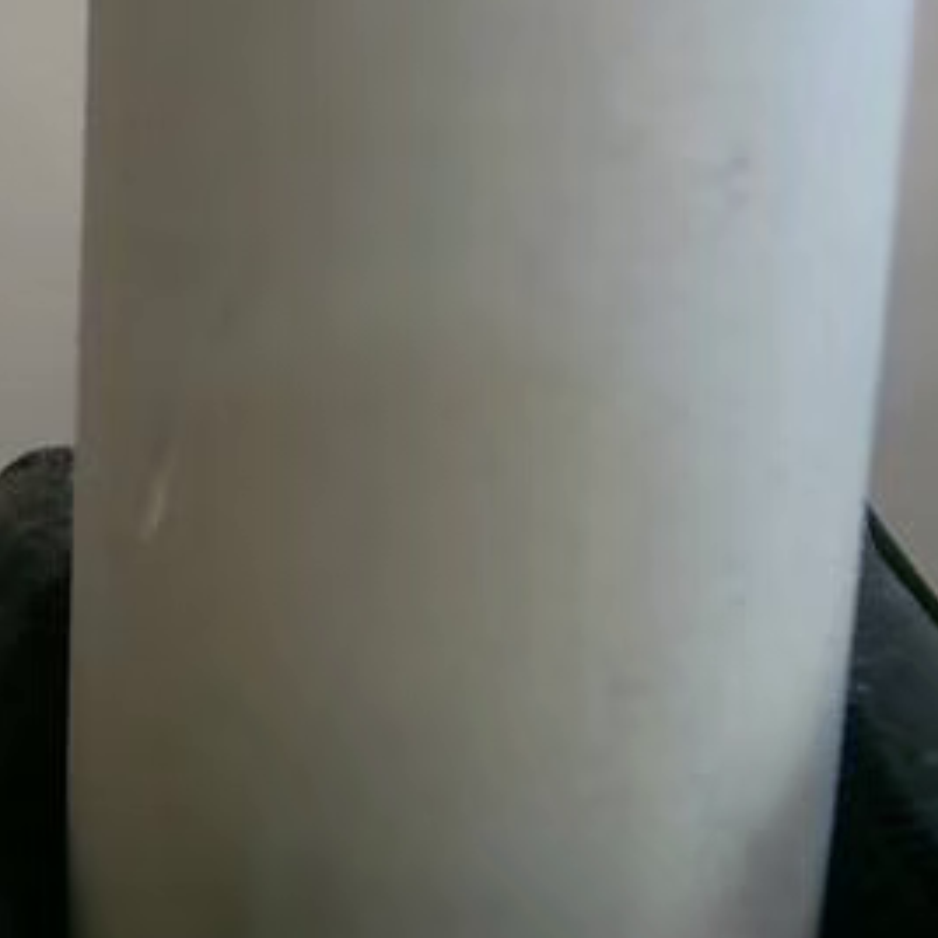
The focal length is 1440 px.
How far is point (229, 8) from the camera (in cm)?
5.6
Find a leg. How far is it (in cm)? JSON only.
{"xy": [505, 400], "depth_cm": 5.4}
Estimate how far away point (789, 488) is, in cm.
5.8
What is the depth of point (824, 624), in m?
0.06
